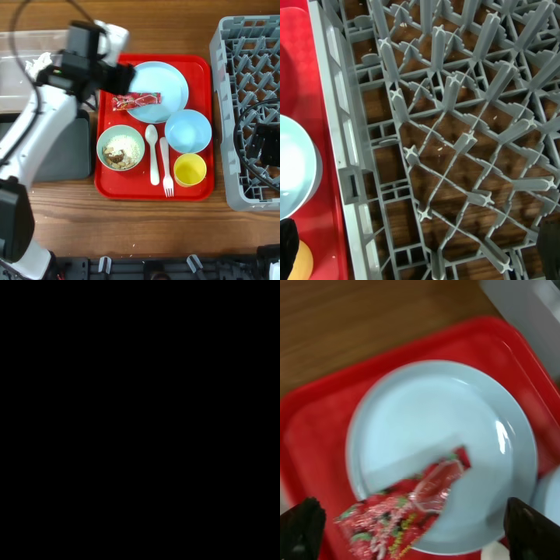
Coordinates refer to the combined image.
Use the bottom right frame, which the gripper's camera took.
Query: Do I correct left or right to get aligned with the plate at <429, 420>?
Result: right
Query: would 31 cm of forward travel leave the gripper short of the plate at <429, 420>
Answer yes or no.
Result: no
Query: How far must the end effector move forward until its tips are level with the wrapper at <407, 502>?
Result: 0.09 m
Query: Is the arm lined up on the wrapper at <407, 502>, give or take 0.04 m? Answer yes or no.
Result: no
